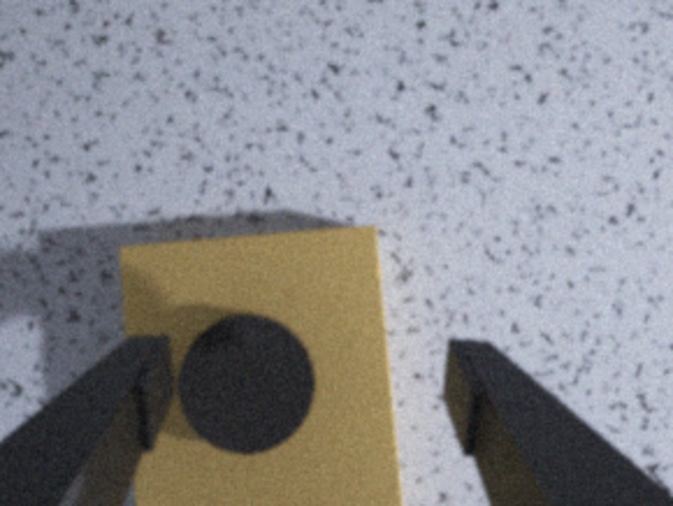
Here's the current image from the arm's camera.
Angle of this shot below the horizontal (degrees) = 85°
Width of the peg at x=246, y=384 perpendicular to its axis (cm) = 4.0cm
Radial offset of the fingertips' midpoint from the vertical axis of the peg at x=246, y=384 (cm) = 2.0cm
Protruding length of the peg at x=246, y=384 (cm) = 0.8cm
